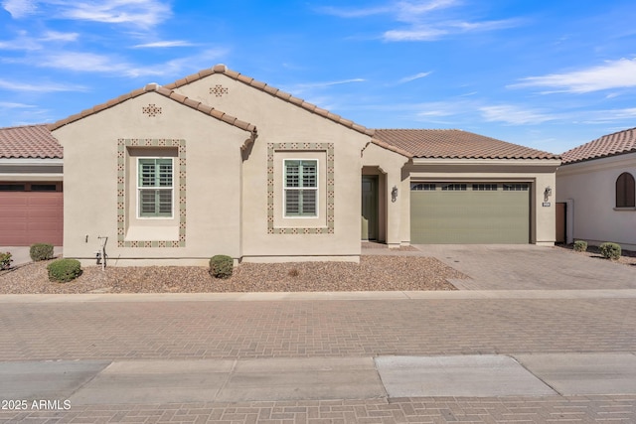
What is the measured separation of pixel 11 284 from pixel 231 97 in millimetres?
7834

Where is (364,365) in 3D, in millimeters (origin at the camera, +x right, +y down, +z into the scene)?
(605, 2017, 5070)

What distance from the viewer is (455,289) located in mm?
9586

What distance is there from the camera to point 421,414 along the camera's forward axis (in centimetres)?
389

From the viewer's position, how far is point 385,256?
13.5 m

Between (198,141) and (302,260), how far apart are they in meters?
4.67

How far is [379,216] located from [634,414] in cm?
1336

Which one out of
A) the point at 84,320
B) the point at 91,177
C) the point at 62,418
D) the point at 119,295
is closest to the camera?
the point at 62,418

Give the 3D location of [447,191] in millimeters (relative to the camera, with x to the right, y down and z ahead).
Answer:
(5720, -920, 17078)

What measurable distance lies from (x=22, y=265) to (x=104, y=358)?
28.7 ft

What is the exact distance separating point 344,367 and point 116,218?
8.66 m

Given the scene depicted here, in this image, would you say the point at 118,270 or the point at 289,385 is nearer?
the point at 289,385

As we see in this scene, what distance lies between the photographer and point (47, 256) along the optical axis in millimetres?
12547

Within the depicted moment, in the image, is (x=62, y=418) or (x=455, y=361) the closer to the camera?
(x=62, y=418)

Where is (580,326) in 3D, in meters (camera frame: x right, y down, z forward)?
(4.52, 1.97, 6.66)

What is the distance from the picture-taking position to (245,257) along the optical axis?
467 inches

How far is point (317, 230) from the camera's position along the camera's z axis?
1197 cm

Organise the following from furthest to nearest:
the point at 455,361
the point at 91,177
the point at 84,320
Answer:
the point at 91,177, the point at 84,320, the point at 455,361

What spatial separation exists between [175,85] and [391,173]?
859cm

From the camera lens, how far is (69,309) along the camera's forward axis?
7.90m

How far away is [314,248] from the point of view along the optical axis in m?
12.0

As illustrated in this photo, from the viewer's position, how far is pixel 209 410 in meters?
3.98

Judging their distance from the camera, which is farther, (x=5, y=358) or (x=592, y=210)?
(x=592, y=210)
